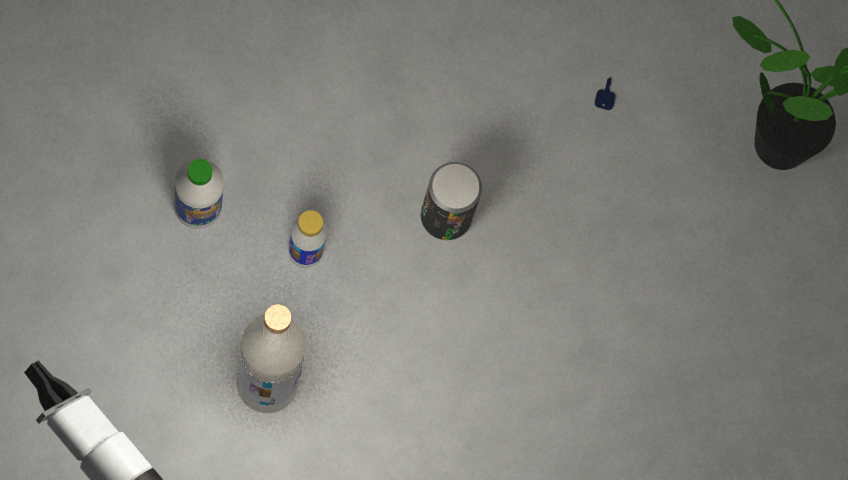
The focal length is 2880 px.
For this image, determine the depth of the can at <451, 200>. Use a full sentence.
Relative to the camera, the can at <451, 200> sits at a depth of 3.55 metres.

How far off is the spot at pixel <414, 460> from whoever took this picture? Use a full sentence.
The estimated depth of the spot at pixel <414, 460> from the camera is 3.57 metres.

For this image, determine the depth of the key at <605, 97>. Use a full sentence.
From the lens, the key at <605, 97> is about 3.73 metres away.

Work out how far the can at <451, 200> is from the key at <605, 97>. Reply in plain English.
Straight-line distance, the can at <451, 200> to the key at <605, 97>: 0.31 metres.

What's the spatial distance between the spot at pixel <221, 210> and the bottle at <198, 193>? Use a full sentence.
A straight line from the spot at pixel <221, 210> to the bottle at <198, 193> would be 0.12 metres long.

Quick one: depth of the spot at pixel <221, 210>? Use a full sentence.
Along the camera's viewing axis, the spot at pixel <221, 210> is 3.64 metres out.

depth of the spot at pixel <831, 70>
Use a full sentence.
The depth at the spot at pixel <831, 70> is 3.58 metres.

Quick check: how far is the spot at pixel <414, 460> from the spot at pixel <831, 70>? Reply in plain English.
Straight-line distance, the spot at pixel <414, 460> to the spot at pixel <831, 70>: 0.71 metres.

